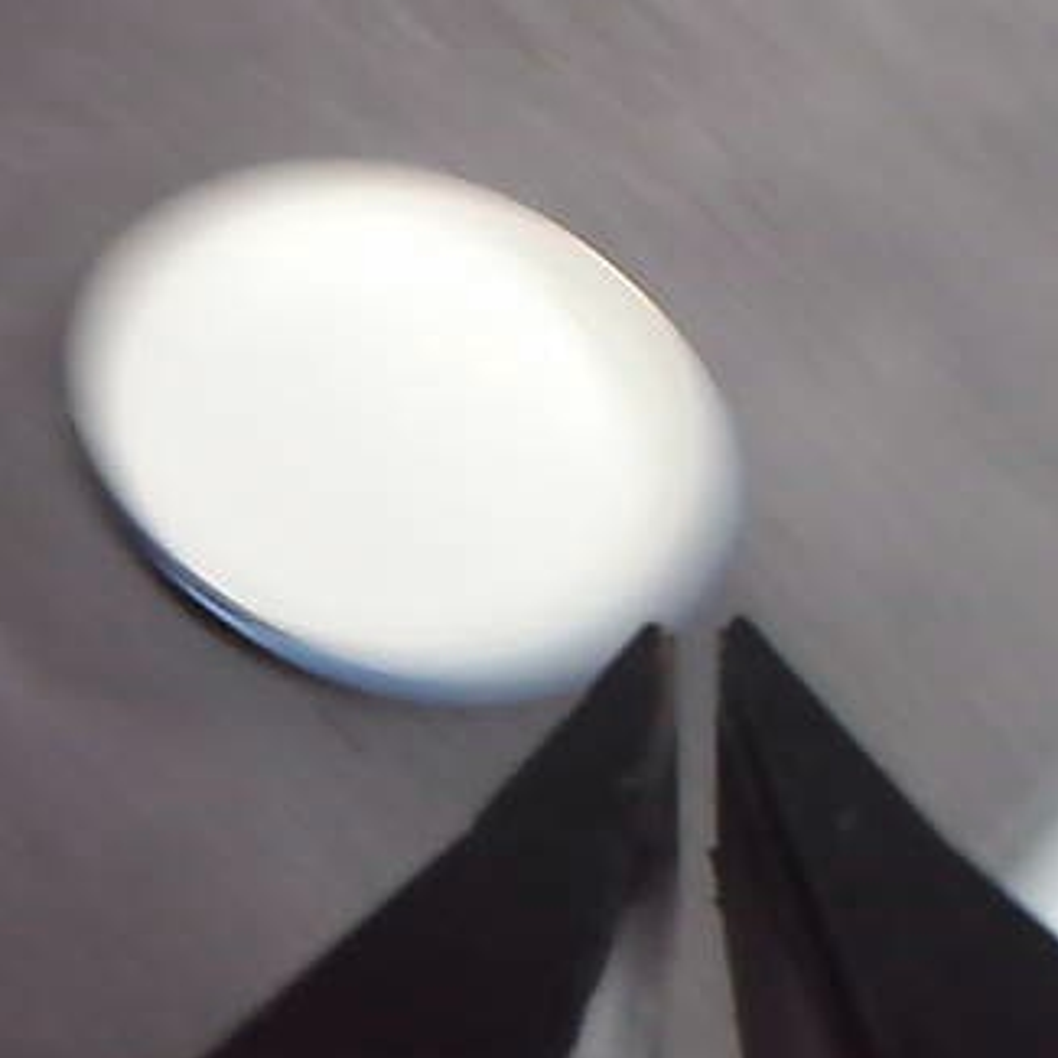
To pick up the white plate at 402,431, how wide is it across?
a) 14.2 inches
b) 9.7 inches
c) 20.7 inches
b) 9.7 inches
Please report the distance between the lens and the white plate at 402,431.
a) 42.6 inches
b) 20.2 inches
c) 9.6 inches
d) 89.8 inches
b) 20.2 inches
